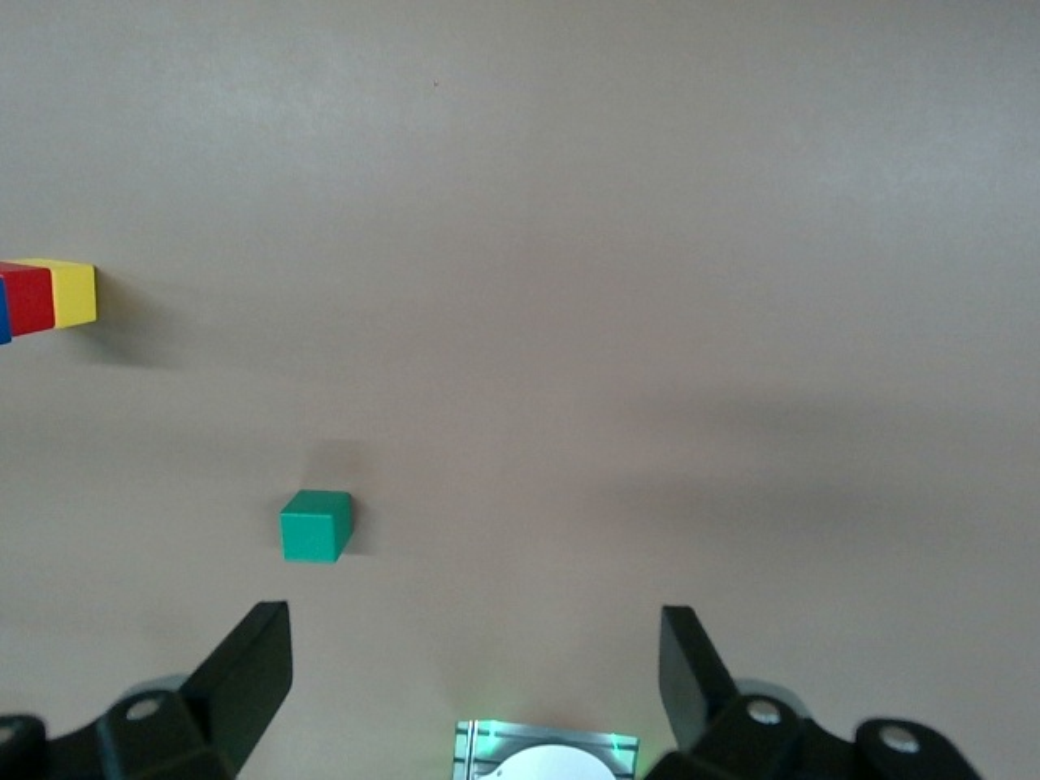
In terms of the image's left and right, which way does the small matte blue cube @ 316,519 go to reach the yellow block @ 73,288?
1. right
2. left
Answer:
2
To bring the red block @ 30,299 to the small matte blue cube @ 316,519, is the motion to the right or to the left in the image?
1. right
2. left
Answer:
1
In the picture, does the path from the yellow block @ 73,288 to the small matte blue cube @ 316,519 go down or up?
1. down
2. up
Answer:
1
